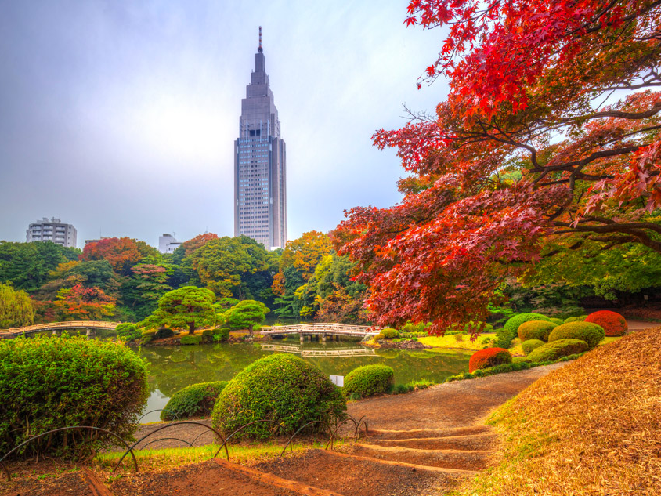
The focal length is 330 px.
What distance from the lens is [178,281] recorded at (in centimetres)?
3411

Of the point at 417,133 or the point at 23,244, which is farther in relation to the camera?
the point at 23,244

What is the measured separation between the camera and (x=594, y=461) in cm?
210

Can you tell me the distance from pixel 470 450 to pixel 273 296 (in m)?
34.1

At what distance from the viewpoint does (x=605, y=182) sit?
2.01 meters

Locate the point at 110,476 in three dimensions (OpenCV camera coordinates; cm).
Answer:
(-167, 174, 255)

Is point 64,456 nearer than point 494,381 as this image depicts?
Yes

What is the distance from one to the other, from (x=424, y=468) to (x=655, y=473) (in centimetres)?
155

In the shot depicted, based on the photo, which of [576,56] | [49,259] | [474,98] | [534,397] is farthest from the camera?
[49,259]

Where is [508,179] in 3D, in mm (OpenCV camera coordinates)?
(3051, -1163, 5690)

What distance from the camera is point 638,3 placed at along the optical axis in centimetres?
309

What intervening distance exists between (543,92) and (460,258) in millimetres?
2730

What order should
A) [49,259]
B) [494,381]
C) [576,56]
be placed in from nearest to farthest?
[576,56], [494,381], [49,259]

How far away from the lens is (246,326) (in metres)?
22.0

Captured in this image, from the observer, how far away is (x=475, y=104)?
104 inches

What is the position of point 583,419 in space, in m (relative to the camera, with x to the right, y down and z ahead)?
(2.14, 1.46, 2.81)

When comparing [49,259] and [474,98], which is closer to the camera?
[474,98]

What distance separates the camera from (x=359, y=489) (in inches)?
98.3

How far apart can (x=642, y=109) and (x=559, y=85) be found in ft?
5.63

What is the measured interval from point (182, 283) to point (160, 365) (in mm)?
20357

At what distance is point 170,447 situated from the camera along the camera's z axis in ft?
18.6

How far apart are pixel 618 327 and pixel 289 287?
25.8m

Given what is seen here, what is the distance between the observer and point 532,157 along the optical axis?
4042 millimetres
